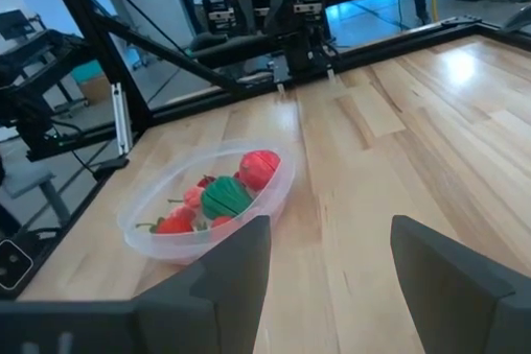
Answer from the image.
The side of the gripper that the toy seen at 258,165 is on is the left.
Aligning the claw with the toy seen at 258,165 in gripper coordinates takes 0.059 metres left and 0.068 metres down.
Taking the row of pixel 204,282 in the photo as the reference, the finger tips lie above it.
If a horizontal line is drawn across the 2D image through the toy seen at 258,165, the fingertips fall below it.
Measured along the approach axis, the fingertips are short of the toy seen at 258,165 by 0.240 metres.
